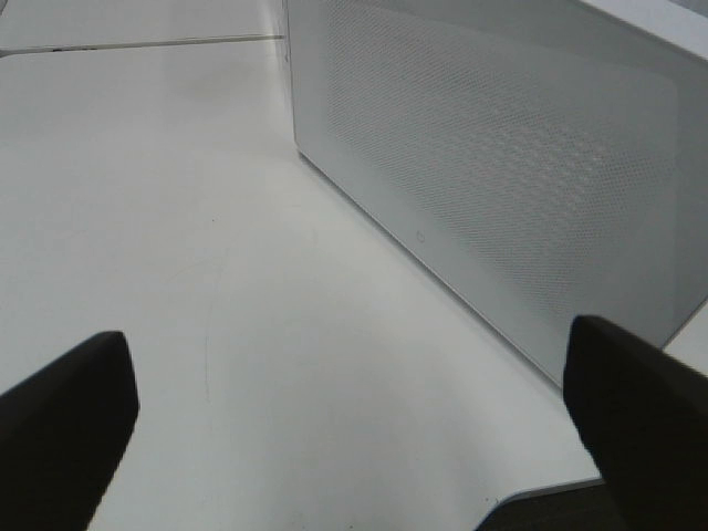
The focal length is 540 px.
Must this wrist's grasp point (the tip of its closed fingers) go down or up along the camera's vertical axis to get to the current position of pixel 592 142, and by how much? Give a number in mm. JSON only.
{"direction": "up", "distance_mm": 78}

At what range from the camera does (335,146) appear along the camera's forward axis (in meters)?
0.446

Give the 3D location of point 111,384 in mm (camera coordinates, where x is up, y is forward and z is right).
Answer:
(-29, 110, -48)

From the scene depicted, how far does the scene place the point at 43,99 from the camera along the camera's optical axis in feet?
1.839

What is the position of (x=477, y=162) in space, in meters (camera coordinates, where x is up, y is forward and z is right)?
(0.047, 0.321, 0.074)

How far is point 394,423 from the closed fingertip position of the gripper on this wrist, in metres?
0.239

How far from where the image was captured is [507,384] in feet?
1.187

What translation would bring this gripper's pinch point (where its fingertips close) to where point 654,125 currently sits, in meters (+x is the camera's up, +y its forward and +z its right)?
(0.079, 0.106, 0.124)

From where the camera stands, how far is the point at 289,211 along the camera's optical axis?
462mm

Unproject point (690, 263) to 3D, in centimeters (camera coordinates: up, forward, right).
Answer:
(-1.0, 24.2, 14.8)

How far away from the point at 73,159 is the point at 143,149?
61 millimetres

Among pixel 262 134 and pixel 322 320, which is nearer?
pixel 322 320

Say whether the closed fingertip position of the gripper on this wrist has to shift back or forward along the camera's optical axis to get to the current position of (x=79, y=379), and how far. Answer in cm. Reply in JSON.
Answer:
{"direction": "back", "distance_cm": 2.2}

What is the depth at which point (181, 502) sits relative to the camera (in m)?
0.310

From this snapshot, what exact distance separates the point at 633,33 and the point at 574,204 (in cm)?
8.7

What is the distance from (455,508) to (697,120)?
23.4 centimetres

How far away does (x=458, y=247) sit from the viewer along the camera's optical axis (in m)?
0.376

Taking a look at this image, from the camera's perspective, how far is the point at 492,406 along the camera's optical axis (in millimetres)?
352

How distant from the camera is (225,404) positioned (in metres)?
0.349

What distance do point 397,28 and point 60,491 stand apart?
0.295 m

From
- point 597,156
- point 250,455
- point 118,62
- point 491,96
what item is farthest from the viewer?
point 118,62

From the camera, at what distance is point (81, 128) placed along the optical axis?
0.529 m

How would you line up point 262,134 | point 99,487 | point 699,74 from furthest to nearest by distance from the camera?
point 262,134 → point 699,74 → point 99,487

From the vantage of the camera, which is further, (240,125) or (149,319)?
(240,125)

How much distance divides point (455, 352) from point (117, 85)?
17.53 inches

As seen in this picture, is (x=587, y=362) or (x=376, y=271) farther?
(x=376, y=271)

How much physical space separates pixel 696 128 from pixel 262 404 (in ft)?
0.908
